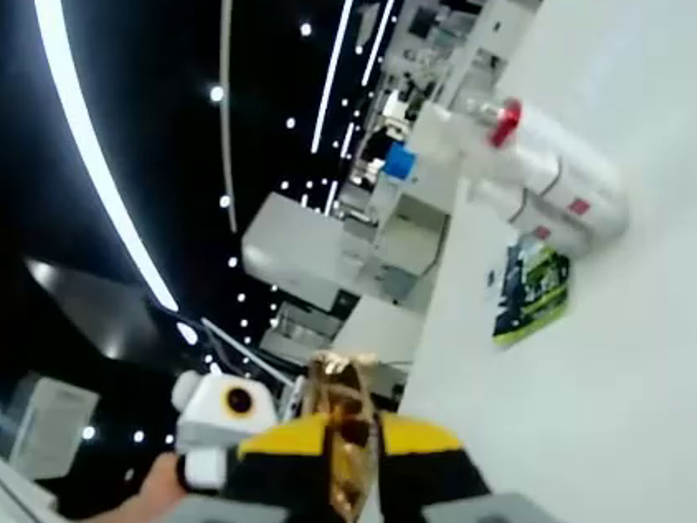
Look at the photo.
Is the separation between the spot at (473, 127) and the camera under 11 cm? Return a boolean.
false
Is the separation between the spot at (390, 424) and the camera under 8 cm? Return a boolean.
false
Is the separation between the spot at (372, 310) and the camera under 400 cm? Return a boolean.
true
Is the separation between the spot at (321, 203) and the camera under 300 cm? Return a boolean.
false
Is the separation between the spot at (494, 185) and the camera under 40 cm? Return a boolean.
true
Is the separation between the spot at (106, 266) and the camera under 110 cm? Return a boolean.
false
